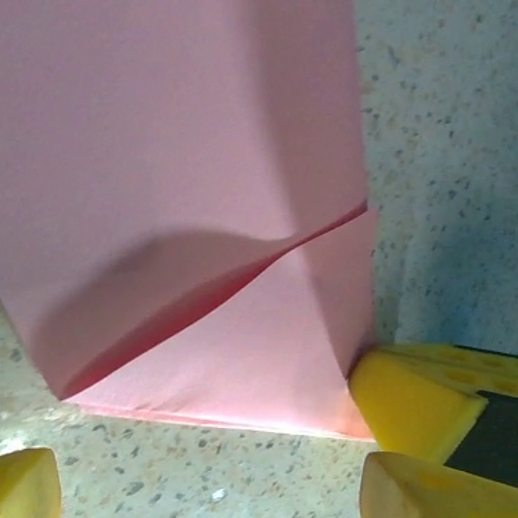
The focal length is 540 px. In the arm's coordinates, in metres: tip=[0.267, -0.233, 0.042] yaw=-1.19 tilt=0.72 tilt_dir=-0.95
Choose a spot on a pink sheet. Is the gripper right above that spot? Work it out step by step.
Pink sheet: at (135, 119)
Spot straight below the gripper: (112, 405)
Gap right in the picture ≈ 0.008 m
Gap up in the picture ≈ 0.059 m
Picture right, in the arm's axes = (cos(yaw), sin(yaw)) = (cos(-1.19), sin(-1.19)) = (0.372, -0.928)
Picture up, in the arm's axes = (-sin(yaw), cos(yaw)) = (0.928, 0.372)
Move = gap right × picture right + gap up × picture up = 0.008 × (0.372, -0.928) + 0.059 × (0.928, 0.372) = (0.058, 0.015) m
Goal = tip + move = (0.267, -0.233) + (0.058, 0.015) = (0.325, -0.218) m
Length of the move = √(0.058² + 0.015²) = 0.060 m
Lined up (within 0.02 m)? 0.060 ≥ 0.02, so no
